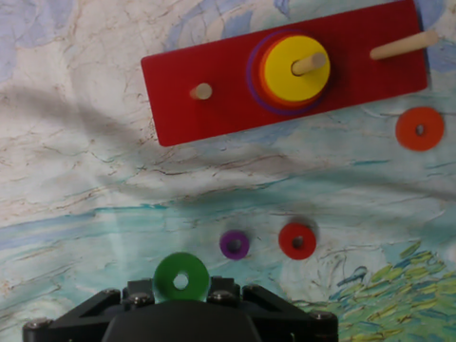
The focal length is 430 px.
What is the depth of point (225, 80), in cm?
27.7
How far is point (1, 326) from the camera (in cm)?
29.6
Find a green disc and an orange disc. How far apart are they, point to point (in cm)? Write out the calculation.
Green disc: pixel (180, 264), depth ~ 16.9 cm
Orange disc: pixel (420, 124), depth ~ 29.1 cm
Gap in the image plane ~ 17.3 cm
Depth gap = 29.1 - 16.9 = 12.2 cm
Straight-line distance = sqrt(gap in the image plane**2 + depth gap**2) = sqrt(17.3**2 + 12.2**2) = 21.2 cm
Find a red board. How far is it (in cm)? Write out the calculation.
Pixel: (368, 80)
Edges: (150, 103), (369, 54)
Span in the image = sqrt((369 - 150)**2 + (103 - 54)**2) = 224 px
Real span ~ 14.5 cm
Distance = focal length * real span / span in the image = 430 * 14.5 / 224 = 27.8 cm
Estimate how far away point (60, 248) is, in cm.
29.2
